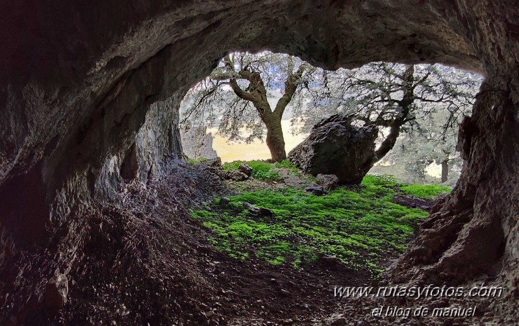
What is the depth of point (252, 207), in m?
6.410
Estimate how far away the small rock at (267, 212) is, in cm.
624.2
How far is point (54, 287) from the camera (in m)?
2.732
